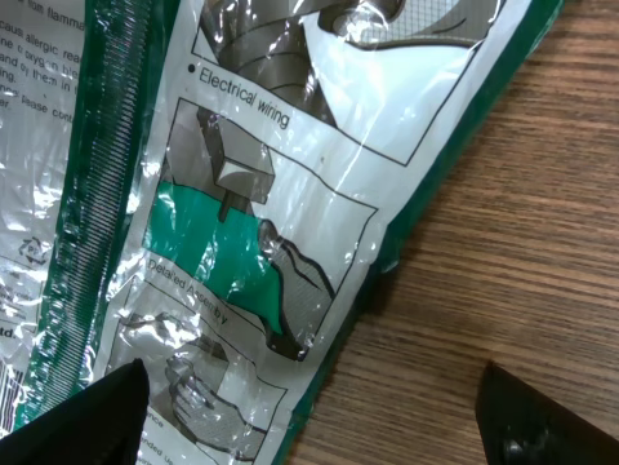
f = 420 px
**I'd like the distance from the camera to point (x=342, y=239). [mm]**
Estimated at 86 mm.

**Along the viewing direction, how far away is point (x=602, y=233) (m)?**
Estimated at 0.079 m.

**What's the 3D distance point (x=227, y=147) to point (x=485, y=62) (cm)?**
Roughly 5.2 cm.

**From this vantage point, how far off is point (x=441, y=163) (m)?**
0.079 m or so.

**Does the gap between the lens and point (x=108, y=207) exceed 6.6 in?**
No.

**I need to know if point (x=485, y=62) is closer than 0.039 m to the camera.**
No.

